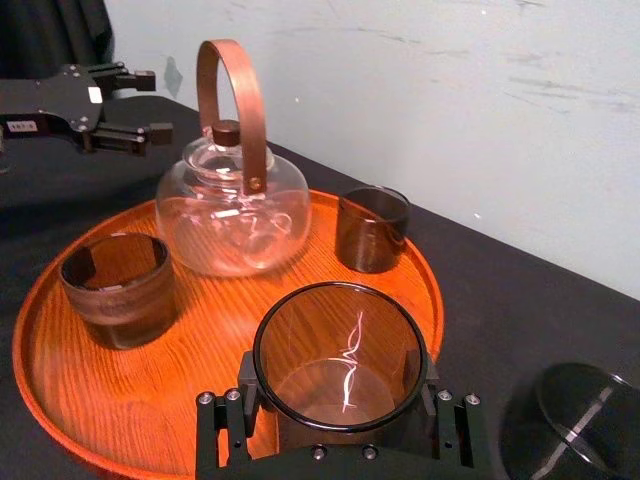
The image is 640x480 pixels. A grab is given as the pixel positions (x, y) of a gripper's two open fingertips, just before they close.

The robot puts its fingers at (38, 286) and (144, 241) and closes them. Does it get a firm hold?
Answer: No

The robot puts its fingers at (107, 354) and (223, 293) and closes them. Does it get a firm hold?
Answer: No

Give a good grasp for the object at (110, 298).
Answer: [[57, 311], [186, 273]]

